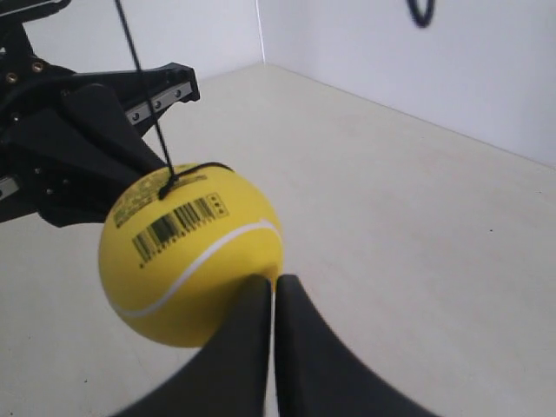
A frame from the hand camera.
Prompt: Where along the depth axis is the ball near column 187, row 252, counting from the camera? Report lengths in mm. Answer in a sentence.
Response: Looking through the camera, the ball near column 187, row 252 is about 103 millimetres away.

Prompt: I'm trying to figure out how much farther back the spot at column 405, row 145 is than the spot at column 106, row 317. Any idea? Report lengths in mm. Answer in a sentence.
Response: How much farther the spot at column 405, row 145 is than the spot at column 106, row 317 from the camera: 191 millimetres.

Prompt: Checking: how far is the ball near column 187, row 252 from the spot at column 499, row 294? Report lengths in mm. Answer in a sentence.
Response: The segment joining the ball near column 187, row 252 and the spot at column 499, row 294 has a length of 321 millimetres.

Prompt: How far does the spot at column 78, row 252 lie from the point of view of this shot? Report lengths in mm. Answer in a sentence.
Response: From the lens, the spot at column 78, row 252 is about 467 millimetres away.

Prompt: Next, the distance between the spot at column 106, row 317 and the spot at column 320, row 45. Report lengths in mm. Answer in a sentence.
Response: A straight line from the spot at column 106, row 317 to the spot at column 320, row 45 would be 568 millimetres long.

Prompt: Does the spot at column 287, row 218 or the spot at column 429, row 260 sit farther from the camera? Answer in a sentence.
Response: In terms of distance to the camera, between the spot at column 287, row 218 and the spot at column 429, row 260 the larger belongs to the spot at column 287, row 218.

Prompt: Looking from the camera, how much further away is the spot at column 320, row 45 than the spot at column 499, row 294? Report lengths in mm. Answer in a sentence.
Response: The depth gap between the spot at column 499, row 294 and the farther spot at column 320, row 45 is 407 millimetres.

